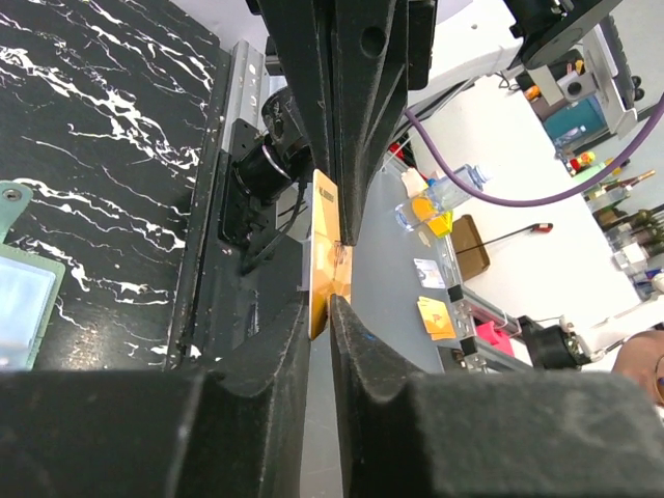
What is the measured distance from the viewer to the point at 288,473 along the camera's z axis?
82mm

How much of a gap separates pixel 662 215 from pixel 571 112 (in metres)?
0.880

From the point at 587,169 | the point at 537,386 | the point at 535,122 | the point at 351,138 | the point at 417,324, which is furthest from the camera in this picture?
the point at 535,122

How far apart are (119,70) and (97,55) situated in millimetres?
24

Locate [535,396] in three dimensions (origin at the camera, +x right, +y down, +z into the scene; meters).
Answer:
(0.017, 0.012, 0.032)

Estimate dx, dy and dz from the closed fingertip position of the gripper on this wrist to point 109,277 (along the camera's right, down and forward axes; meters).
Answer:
(-0.169, 0.002, 0.172)

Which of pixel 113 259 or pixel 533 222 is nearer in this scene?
pixel 113 259

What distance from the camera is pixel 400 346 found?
22.60 inches

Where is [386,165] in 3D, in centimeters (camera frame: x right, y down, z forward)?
(12.9, -18.0, 84.3)

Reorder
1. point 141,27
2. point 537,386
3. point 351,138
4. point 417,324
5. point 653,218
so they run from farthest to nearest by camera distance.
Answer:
point 653,218 > point 417,324 > point 141,27 > point 351,138 > point 537,386

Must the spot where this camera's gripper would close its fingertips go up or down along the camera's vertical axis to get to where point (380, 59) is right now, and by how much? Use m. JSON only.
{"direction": "up", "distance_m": 0.084}

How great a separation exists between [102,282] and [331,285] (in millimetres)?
242

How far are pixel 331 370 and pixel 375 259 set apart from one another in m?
0.228

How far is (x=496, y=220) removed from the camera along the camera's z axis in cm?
251.0

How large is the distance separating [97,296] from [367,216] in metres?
0.457

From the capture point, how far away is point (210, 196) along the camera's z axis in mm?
441

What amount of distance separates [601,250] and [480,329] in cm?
172.3

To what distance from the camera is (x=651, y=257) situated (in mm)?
1999

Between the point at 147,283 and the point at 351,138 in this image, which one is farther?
the point at 147,283

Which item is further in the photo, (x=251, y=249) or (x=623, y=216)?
(x=623, y=216)

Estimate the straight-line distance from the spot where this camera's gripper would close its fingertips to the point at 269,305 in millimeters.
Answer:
289

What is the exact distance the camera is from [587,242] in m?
2.146

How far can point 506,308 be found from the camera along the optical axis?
7.531ft

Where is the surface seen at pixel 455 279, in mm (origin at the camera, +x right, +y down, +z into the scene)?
(269, 56, 831)

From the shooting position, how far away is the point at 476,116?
9.483 ft

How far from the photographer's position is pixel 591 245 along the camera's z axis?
2126mm

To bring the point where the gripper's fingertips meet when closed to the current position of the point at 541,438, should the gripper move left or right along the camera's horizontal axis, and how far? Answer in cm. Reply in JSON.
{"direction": "right", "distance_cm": 1.8}
